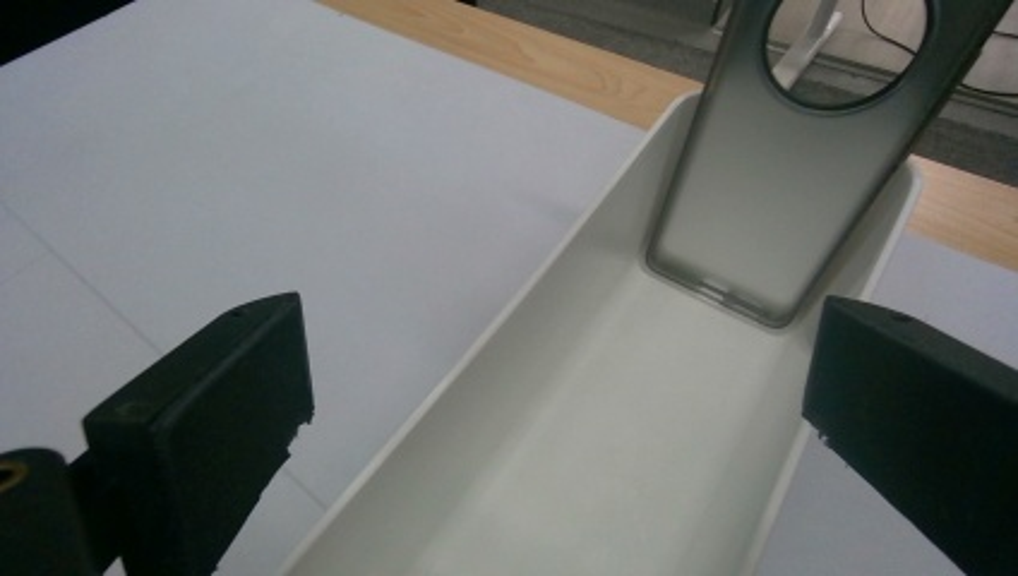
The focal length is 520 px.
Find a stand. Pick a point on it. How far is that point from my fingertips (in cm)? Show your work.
Where the fingertips would meet: pixel (549, 317), depth ~ 11.2 cm
Stand: pixel (793, 181), depth ~ 22.4 cm
Forward = object depth - fingertip depth = 22.4 - 11.2 = 11.2 cm
Right of the fingertips ~ 11.4 cm
Down from the fingertips ~ -5.2 cm
Total distance = sqrt(forward**2 + right**2 + down**2) = sqrt(11.2**2 + 11.4**2 + (-5.2)**2) = 16.8 cm
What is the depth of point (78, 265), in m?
0.32
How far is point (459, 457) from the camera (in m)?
0.20
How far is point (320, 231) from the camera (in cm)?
32.5
